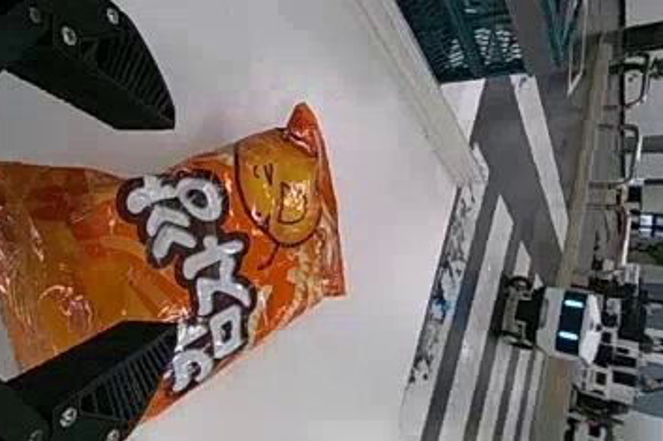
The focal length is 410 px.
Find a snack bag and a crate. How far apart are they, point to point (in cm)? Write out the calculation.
Snack bag: pixel (198, 246), depth ~ 22.0 cm
Crate: pixel (462, 30), depth ~ 44.8 cm
Gap across the image ~ 31.7 cm
Depth gap = 44.8 - 22.0 = 22.8 cm
Straight-line distance = sqrt(gap across the image**2 + depth gap**2) = sqrt(31.7**2 + 22.8**2) = 39.0 cm
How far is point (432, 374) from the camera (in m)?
2.587
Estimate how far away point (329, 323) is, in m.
0.431
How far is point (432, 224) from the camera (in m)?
0.604
